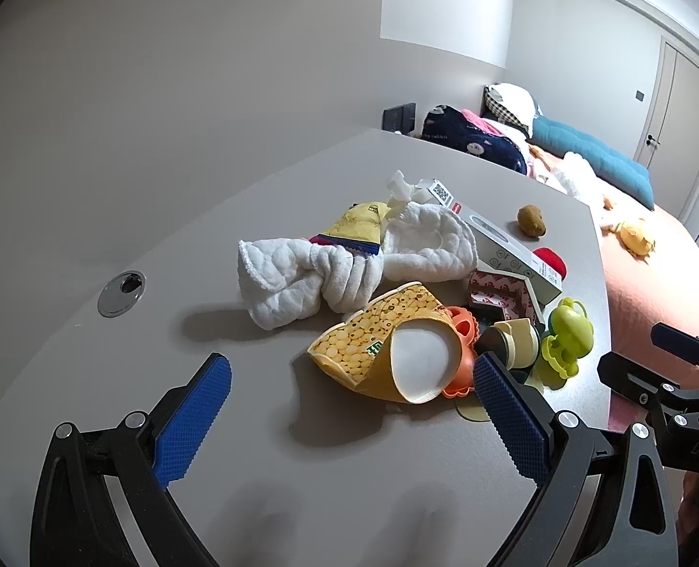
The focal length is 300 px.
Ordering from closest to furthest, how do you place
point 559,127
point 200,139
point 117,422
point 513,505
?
point 513,505 → point 117,422 → point 200,139 → point 559,127

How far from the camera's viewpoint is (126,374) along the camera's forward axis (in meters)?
0.188

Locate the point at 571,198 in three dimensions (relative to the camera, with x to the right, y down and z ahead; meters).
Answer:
(0.429, -0.164, 0.442)

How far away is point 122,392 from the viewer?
0.177 meters

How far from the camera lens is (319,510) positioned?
13.8 cm

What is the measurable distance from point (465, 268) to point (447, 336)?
0.097m

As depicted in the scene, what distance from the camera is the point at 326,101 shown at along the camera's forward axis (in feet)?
1.458

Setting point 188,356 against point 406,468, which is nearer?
point 406,468

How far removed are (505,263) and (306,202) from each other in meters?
0.246

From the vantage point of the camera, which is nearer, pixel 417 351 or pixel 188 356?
pixel 417 351

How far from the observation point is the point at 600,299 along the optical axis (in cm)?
26.3

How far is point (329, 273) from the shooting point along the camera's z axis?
21.6 centimetres

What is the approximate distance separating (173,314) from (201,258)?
76 millimetres

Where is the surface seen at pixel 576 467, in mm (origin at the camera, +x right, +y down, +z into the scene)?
(53, 43, 44)

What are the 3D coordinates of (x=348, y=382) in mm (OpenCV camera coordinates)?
(-1, 58, 168)

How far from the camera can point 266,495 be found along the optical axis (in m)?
0.142

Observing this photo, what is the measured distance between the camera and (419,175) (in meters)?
0.439

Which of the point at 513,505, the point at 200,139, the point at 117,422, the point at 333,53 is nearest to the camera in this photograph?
the point at 513,505

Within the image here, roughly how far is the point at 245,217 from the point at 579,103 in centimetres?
319.2

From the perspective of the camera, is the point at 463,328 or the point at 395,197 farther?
the point at 395,197

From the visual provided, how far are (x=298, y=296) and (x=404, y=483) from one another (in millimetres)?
149

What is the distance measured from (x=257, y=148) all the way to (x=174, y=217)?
0.154 m

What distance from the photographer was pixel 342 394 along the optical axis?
0.195 metres
